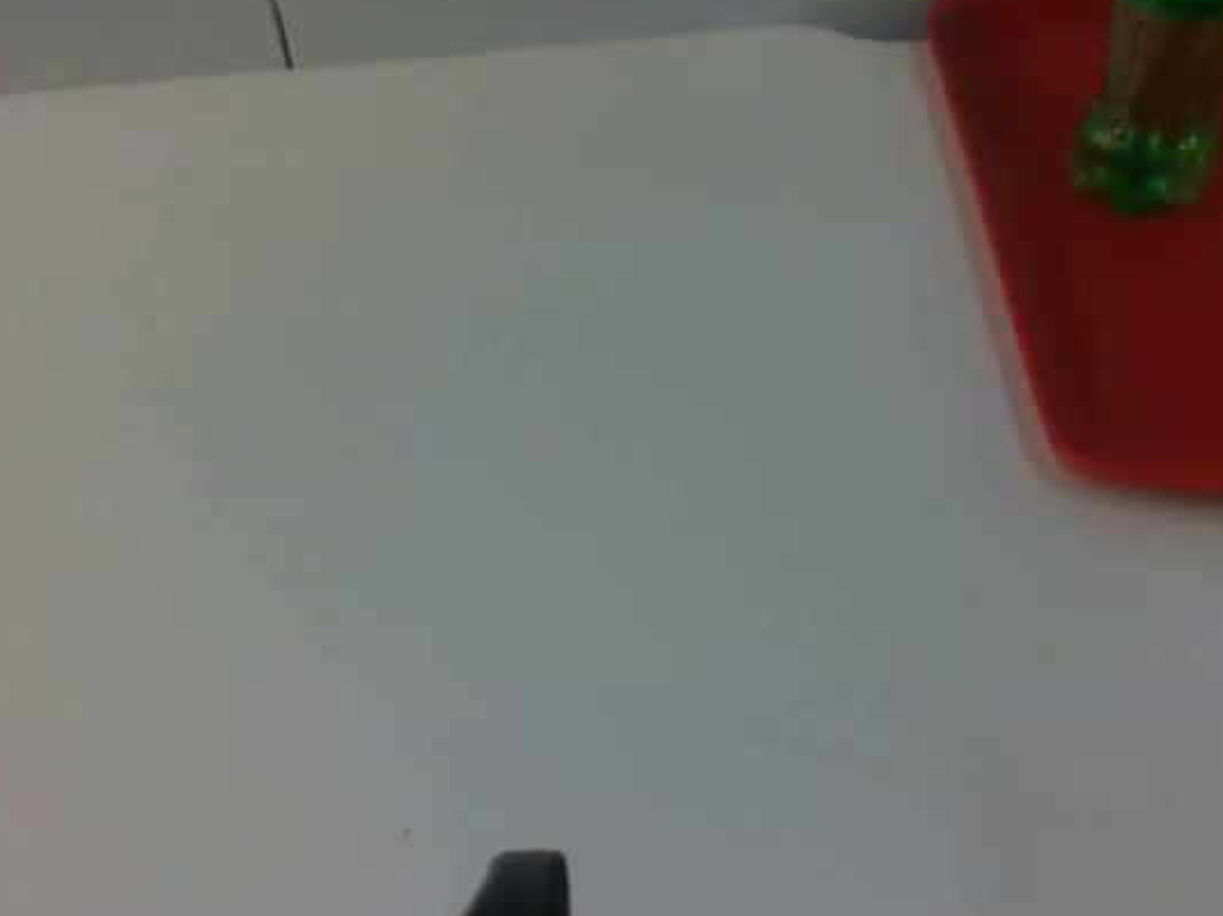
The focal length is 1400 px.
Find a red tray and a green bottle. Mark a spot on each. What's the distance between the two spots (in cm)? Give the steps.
Red tray: pixel (1175, 338), depth ≈ 57.3 cm
Green bottle: pixel (1143, 154), depth ≈ 60.7 cm
Difference in the image plane ≈ 8.4 cm
Depth difference = 60.7 - 57.3 = 3.4 cm
Distance = √(difference in the image plane² + depth difference²) = √(8.4² + 3.4²) = 9.1 cm
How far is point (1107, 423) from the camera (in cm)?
54.4
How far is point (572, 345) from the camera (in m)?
0.587
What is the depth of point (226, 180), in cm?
67.0
